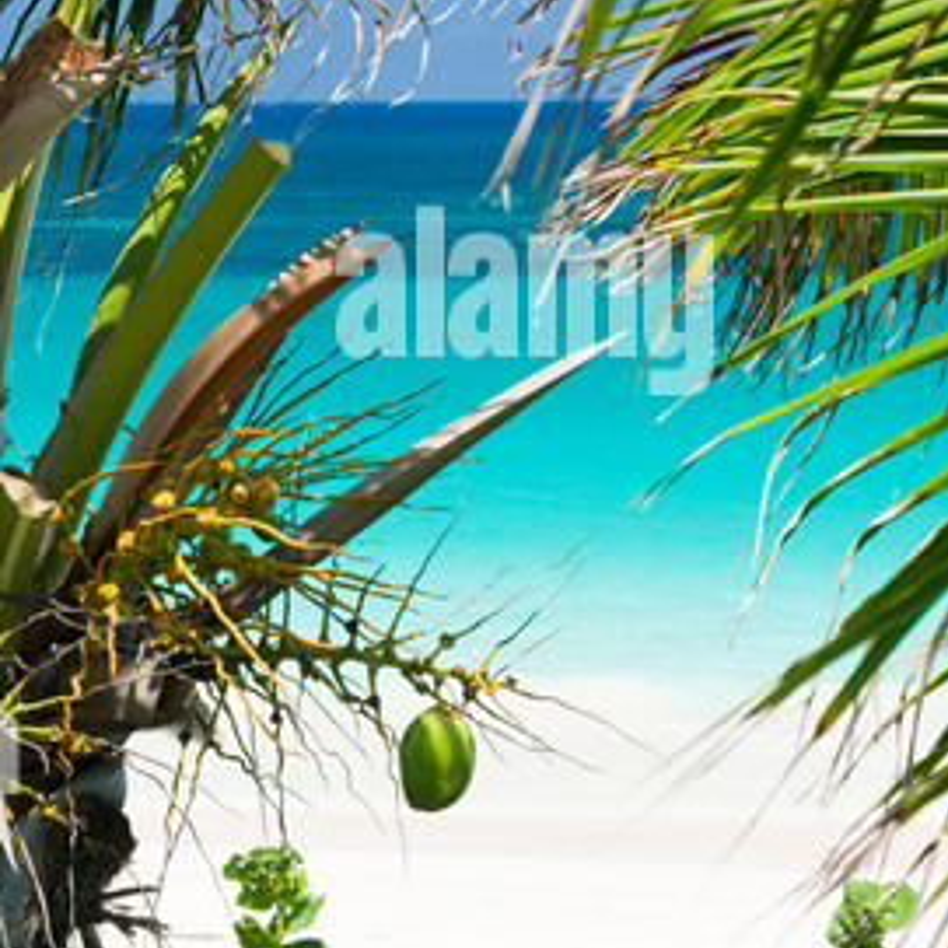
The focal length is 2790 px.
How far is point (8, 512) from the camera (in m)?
4.54
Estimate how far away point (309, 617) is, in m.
4.64
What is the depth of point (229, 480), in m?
4.50
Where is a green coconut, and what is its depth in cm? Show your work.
Pixel: (435, 760)
Edges: (428, 809), (442, 708)
Apparent span = √((442 − 428)² + (809 − 708)²) = 102 px
Real span ≈ 15.8 cm
Distance from the camera = focal length × real span ÷ apparent span = 2790 × 15.8 ÷ 102 = 432.2 cm
